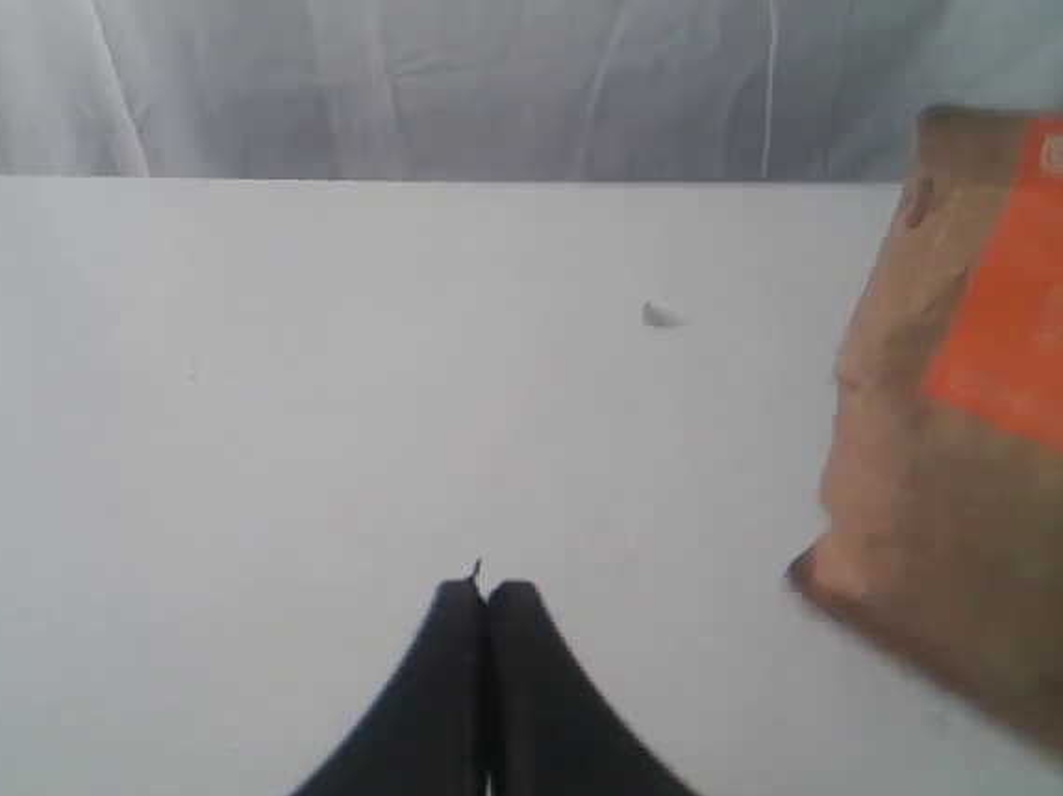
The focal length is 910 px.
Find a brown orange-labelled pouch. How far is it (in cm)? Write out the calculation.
Pixel: (939, 559)
Edges: (928, 111), (928, 672)
Apparent size = 672 − 111 = 561 px
True size ≈ 18.4 cm
Distance from the camera = focal length × true size / apparent size = 910 × 18.4 / 561 = 29.8 cm
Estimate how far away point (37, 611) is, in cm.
34.4
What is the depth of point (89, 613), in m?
0.343
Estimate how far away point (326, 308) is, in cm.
55.5
